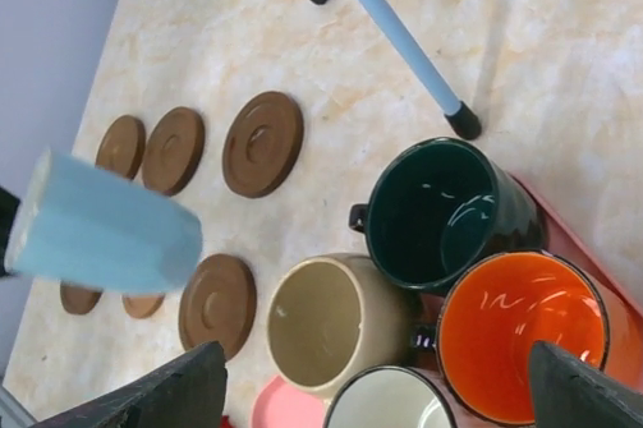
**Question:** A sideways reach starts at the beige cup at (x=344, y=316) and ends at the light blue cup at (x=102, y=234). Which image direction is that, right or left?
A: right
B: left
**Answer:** B

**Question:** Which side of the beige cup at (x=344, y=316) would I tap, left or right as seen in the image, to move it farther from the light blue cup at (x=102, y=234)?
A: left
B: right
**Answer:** A

